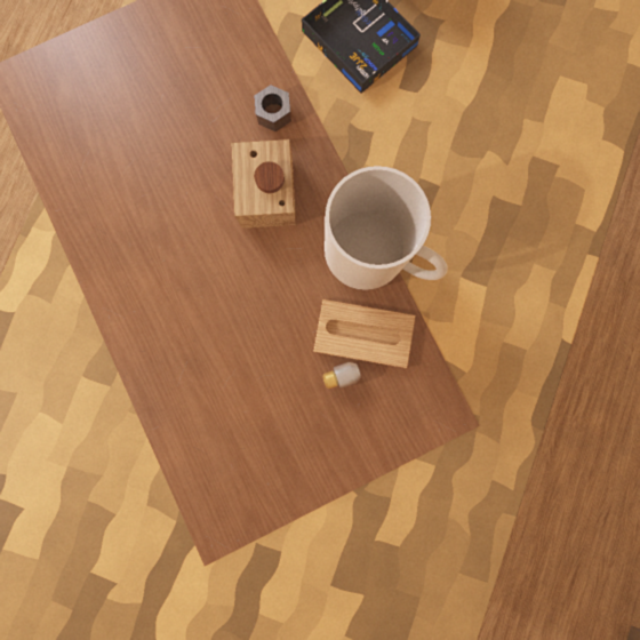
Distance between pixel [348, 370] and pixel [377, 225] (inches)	6.6
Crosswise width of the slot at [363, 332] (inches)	0.7
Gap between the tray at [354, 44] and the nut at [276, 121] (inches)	2.8
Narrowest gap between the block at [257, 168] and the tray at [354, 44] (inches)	4.4
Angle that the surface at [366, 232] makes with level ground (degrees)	0
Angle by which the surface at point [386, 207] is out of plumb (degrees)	0
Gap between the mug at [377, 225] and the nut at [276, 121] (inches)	5.0
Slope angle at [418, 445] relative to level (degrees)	0
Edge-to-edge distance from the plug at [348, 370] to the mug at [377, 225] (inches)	3.2
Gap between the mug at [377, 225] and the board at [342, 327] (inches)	0.8
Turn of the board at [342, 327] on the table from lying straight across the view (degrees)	10
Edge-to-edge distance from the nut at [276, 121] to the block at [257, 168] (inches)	1.3
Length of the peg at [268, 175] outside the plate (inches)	0.3
